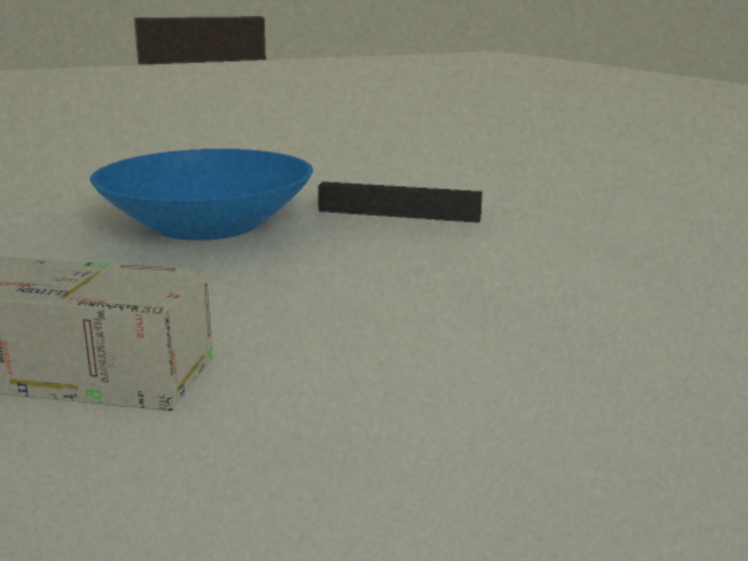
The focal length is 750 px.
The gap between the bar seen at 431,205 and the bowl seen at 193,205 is 0.012 metres.
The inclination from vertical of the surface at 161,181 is 46°.
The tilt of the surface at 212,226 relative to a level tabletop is 41°.
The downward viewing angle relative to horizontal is 22°.
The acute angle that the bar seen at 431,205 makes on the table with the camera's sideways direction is 12°.
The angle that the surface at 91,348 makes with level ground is 90°.
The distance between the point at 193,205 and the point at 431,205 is 0.131 metres.
